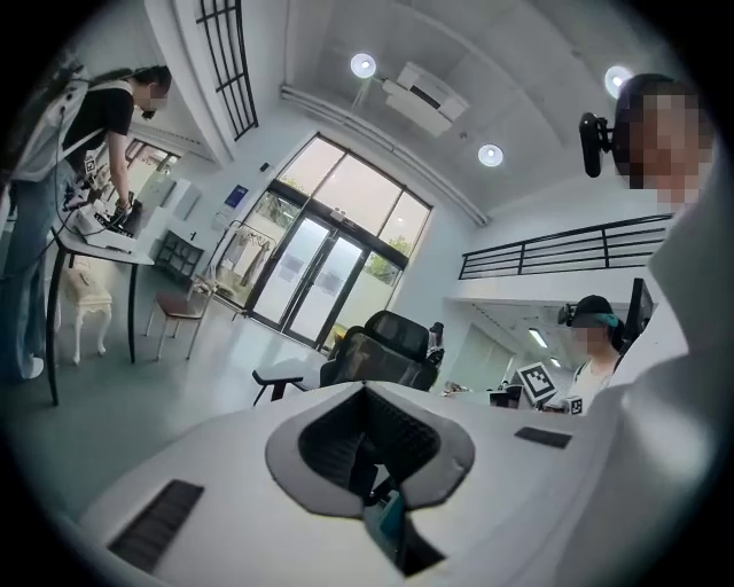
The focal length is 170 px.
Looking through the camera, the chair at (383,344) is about 89.3 centimeters away.
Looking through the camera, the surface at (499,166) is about 321.7 centimeters away.
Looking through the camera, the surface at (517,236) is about 295.5 centimeters away.
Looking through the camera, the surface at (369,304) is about 384.7 centimeters away.
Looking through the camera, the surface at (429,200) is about 418.8 centimeters away.
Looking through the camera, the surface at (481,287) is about 323.6 centimeters away.
